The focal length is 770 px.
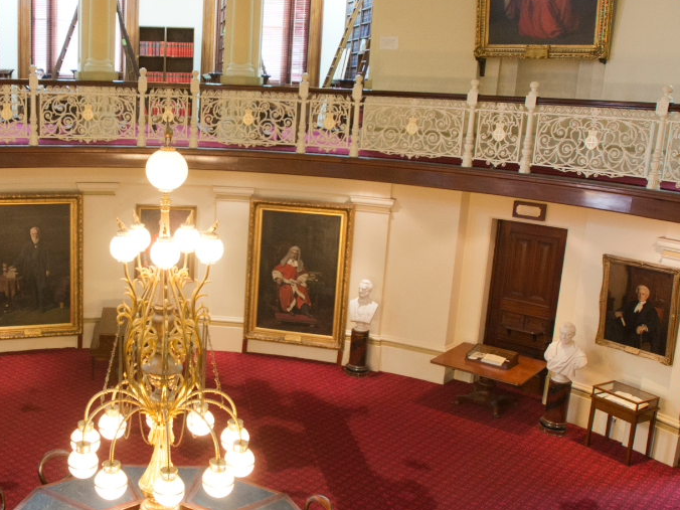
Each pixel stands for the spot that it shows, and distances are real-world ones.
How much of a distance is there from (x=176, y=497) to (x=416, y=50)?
24.5 ft

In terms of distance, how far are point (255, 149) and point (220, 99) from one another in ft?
2.55

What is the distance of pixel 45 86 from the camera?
8.87 metres

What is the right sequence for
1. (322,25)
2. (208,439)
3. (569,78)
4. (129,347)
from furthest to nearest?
1. (322,25)
2. (569,78)
3. (208,439)
4. (129,347)

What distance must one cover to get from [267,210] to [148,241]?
6.29m

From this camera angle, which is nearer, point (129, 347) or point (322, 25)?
point (129, 347)

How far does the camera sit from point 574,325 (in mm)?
9613

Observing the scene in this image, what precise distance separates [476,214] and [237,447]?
647 cm

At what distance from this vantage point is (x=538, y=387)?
34.8 feet

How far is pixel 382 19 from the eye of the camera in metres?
10.6

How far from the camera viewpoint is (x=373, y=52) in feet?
35.4

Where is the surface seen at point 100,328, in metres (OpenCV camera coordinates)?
(-3.26, 1.00, 10.01)

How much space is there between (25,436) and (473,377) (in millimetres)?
5842

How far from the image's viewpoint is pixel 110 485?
4510 mm

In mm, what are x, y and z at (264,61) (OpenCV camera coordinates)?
(-1661, -4092, 16209)

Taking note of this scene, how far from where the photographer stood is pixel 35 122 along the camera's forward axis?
8.65m

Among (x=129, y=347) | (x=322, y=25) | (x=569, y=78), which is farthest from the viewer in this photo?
(x=322, y=25)

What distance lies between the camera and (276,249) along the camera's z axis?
10.7m

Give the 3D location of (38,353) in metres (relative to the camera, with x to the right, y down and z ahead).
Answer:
(-4.24, 1.40, 10.23)

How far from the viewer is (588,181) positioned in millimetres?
8101

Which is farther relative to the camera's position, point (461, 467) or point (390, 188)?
point (390, 188)

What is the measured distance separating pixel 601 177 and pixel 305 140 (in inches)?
129
